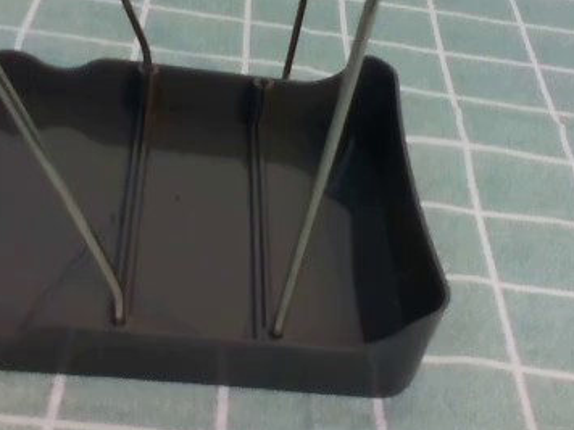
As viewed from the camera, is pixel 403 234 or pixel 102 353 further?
pixel 403 234

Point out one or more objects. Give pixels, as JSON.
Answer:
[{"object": "wires", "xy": [147, 50]}]

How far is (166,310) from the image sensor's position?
33.3 centimetres

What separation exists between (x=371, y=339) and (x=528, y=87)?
20.3cm

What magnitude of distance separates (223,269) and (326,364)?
6.2 centimetres

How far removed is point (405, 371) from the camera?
1.048ft

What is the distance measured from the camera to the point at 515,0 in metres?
0.55

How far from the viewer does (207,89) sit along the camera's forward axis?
403 millimetres

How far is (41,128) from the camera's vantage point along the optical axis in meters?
0.39

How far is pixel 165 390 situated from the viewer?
1.016 feet

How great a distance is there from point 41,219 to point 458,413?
0.527ft

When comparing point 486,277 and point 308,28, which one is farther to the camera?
point 308,28

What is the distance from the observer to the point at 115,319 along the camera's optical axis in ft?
1.07

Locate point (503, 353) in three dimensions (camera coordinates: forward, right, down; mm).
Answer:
(351, 77, 50)

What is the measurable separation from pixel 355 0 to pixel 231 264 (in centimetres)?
21.4

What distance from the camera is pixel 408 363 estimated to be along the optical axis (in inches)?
12.49

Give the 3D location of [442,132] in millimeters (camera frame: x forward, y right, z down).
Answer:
(444, 71, -38)

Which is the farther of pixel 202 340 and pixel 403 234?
pixel 403 234
